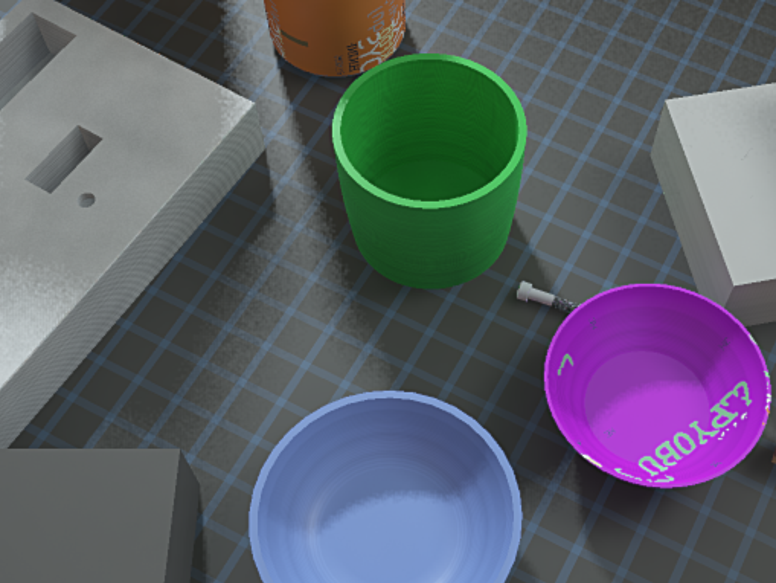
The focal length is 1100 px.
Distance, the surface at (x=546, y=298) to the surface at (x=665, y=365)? around 57 mm
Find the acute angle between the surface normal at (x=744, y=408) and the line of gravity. around 54°
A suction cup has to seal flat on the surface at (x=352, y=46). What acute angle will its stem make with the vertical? around 90°
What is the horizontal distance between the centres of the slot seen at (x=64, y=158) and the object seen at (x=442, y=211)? around 155 mm
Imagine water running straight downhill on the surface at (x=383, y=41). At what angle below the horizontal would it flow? around 90°
